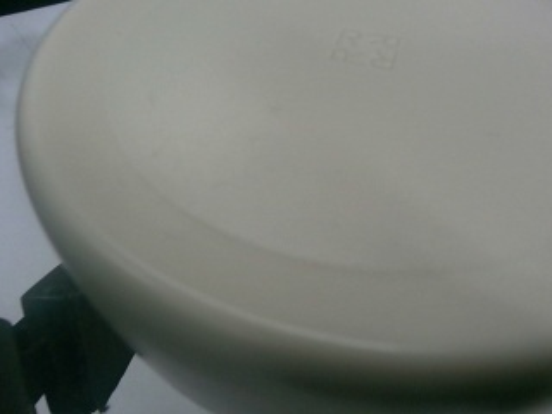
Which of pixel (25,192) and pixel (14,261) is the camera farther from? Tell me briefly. pixel (25,192)
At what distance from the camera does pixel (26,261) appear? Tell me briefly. Approximately 8.8 inches.
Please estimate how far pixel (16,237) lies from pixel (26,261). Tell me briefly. Close to 0.9 inches.
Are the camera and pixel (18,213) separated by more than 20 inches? no
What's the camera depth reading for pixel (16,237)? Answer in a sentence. I'd estimate 9.3 inches.
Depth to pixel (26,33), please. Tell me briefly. 16.5 inches.
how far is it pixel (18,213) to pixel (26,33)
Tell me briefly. Estimated: 10.9 inches.
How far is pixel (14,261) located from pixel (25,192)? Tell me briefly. About 2.3 inches.
